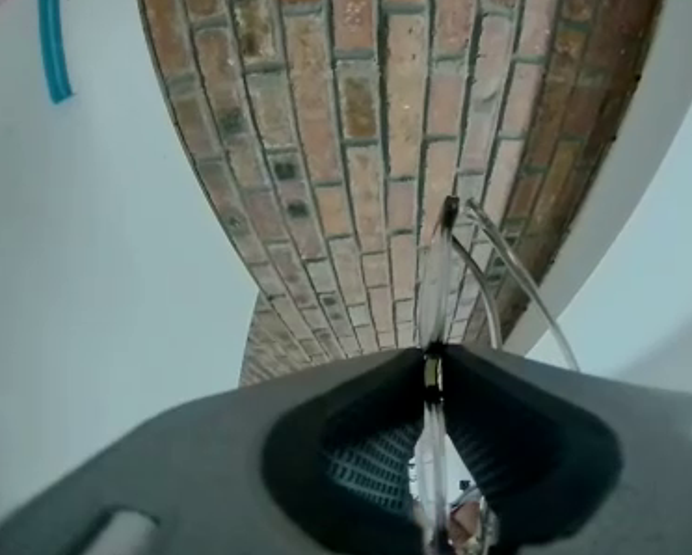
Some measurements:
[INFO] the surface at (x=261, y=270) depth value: 618mm
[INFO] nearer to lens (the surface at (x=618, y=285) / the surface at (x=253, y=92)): the surface at (x=253, y=92)
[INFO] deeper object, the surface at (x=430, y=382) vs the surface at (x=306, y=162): the surface at (x=306, y=162)
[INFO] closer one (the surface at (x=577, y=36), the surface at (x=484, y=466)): the surface at (x=484, y=466)
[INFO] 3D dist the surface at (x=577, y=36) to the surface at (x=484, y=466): 470mm
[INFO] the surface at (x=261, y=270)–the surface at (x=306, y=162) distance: 288mm
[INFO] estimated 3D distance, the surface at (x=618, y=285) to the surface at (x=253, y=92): 746mm
